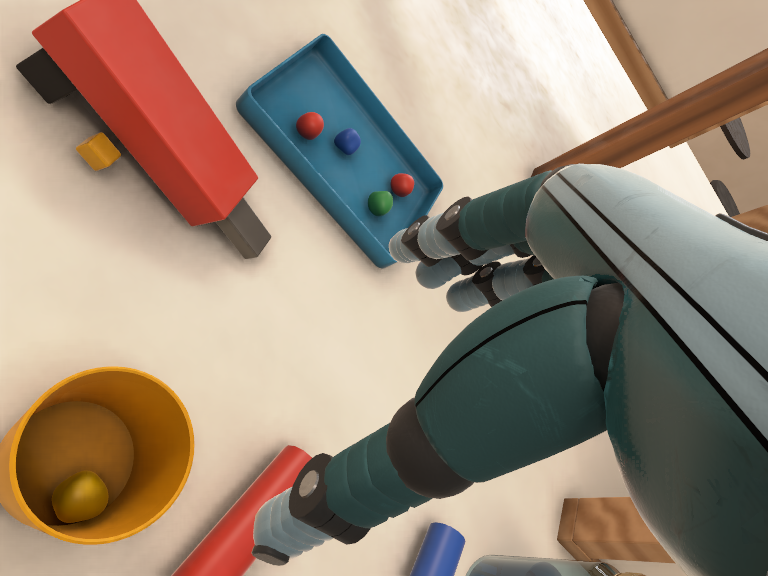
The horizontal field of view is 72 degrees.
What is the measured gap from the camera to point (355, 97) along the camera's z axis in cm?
61.6

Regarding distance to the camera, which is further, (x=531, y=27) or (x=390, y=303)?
(x=531, y=27)

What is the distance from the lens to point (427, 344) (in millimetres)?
583

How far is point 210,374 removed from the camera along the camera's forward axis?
405mm

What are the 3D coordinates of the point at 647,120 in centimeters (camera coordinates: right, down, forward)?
(36.8, -23.4, 74.2)

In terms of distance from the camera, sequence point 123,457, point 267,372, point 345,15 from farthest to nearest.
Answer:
point 345,15 > point 267,372 > point 123,457

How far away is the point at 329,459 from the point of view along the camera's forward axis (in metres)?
0.111

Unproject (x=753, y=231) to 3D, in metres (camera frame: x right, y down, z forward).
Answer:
(0.056, -0.009, 0.080)

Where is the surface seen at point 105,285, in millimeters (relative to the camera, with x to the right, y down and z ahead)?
(-196, -2, 373)

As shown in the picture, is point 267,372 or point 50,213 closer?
point 50,213

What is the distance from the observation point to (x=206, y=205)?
397 millimetres

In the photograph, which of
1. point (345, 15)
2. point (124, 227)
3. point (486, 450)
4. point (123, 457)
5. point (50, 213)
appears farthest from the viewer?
point (345, 15)

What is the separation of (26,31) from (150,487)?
0.338 metres

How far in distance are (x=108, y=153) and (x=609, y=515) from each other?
0.627 meters

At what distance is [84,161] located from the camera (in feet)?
1.274

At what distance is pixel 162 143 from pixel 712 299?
0.371m

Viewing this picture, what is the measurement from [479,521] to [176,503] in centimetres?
32.5

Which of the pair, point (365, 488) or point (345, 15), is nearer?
point (365, 488)

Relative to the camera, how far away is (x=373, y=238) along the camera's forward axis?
0.534m

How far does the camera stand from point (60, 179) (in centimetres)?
37.3

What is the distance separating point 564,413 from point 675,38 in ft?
3.513

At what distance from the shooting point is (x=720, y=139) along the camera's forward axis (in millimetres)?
4372

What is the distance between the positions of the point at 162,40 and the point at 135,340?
0.210 metres
